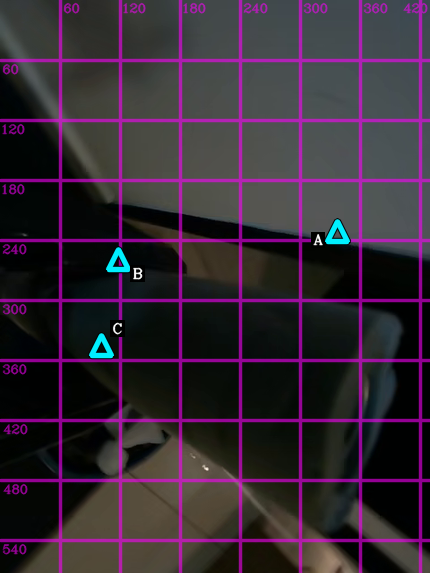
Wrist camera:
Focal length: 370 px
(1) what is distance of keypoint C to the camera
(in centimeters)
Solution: 6.4 cm.
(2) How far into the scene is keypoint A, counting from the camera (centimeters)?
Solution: 37.8 cm.
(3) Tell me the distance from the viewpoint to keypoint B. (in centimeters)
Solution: 6.5 cm.
